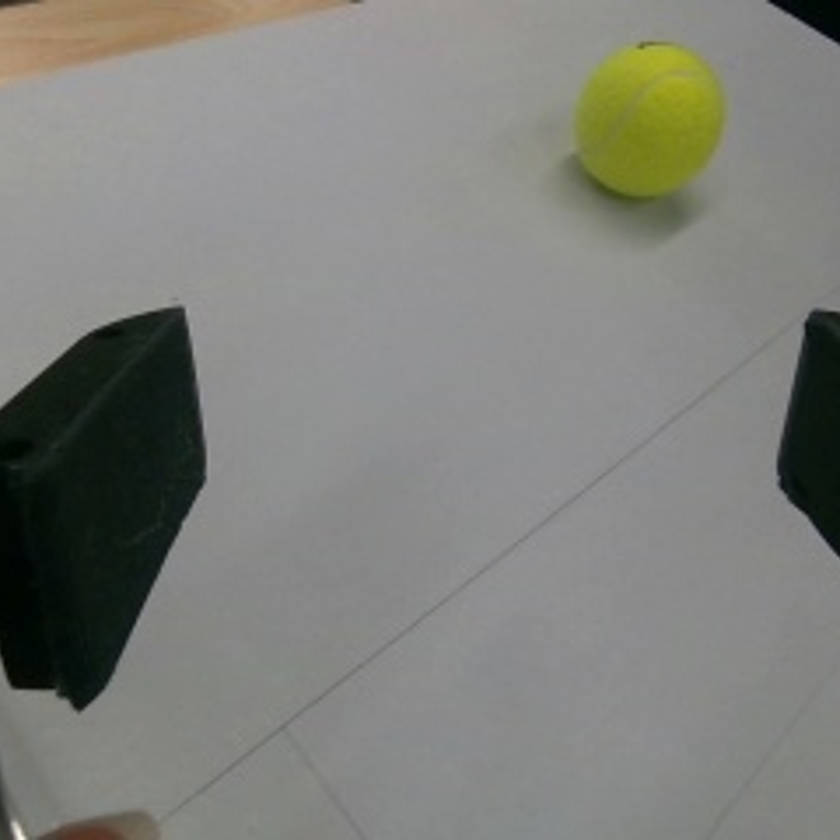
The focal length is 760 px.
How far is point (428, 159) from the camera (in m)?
0.352
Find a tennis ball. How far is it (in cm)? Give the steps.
Location: (649, 127)
Edge pixels: (585, 87), (713, 152)
Size in pixels = sqrt((713 - 585)**2 + (152 - 87)**2) = 144 px
True size ~ 6.3 cm
Distance from the camera = focal length * true size / size in pixels = 760 * 6.3 / 144 = 33.2 cm
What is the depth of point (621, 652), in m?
0.223
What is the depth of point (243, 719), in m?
0.192
